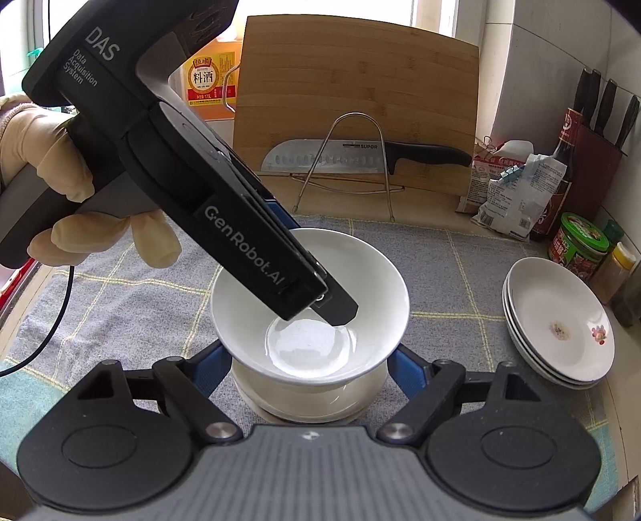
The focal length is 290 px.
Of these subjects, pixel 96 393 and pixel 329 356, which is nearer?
pixel 96 393

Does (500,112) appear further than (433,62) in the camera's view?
Yes

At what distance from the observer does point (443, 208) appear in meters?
0.458

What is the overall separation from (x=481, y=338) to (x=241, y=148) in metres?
0.392

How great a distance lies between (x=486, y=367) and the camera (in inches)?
9.91

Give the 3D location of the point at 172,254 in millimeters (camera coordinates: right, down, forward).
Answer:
(-61, -9, 123)

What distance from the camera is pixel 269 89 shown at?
1.165ft

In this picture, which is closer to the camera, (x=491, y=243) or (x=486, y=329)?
(x=486, y=329)

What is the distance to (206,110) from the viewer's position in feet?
1.416

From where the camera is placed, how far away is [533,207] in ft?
1.188

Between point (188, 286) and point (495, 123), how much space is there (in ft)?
1.774

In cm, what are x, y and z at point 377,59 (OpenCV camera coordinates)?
(9.5, -30.1, 32.8)

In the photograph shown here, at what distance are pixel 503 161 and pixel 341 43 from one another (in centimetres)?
32.2

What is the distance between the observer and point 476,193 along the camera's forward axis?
42.3 cm

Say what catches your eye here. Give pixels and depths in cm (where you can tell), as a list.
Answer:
- plain white bowl (310,344)
- checked grey cloth (461,276): 34.2 cm

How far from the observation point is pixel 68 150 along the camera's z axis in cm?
7.5

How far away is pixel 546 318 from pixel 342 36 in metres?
0.455

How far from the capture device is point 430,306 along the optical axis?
30.7cm
